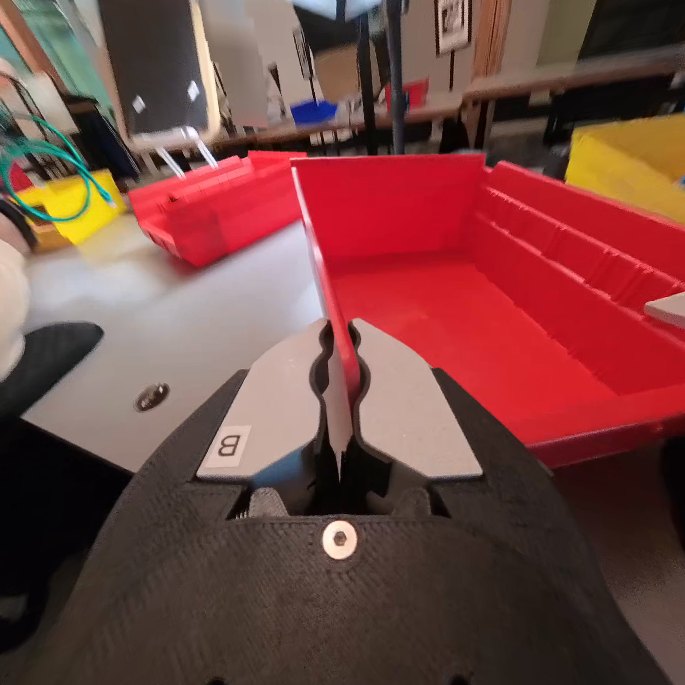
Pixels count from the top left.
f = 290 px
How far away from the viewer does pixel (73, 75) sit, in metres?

approx. 4.029 m

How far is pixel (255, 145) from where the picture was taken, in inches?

approx. 79.2 in

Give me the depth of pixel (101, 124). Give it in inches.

approx. 118.1 in

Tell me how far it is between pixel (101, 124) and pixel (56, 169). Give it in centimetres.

approx. 79.6 cm

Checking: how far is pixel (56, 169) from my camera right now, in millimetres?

approx. 3213 mm

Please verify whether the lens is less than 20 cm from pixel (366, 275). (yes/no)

no

